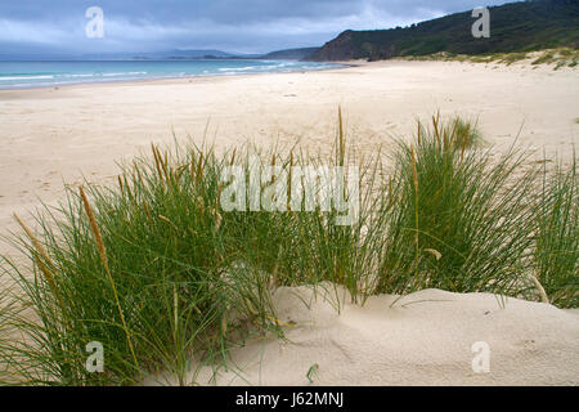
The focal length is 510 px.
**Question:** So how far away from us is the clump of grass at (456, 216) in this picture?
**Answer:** Around 256.1 centimetres

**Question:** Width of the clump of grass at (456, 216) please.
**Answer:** Around 85.0 centimetres

